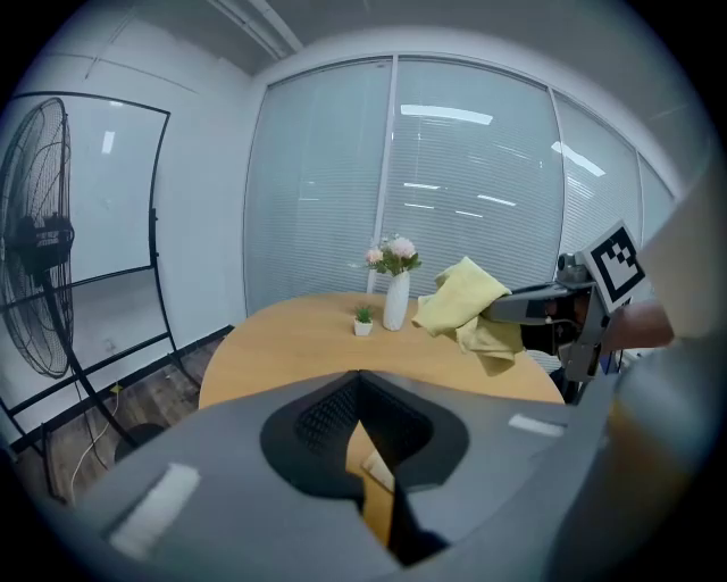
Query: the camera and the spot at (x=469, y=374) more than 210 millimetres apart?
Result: yes
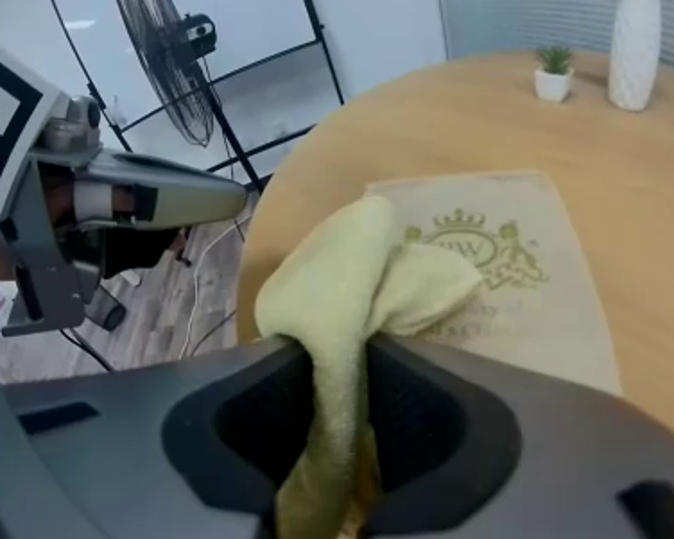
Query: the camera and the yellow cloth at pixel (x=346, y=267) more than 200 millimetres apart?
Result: no
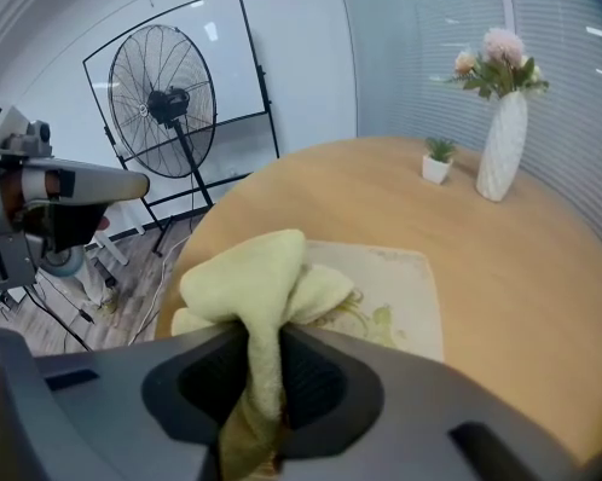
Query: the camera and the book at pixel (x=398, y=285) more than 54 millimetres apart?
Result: yes
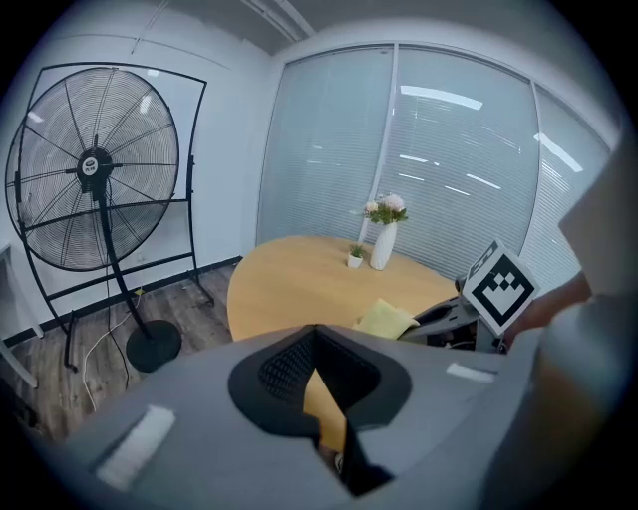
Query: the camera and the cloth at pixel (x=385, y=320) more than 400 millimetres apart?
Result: no
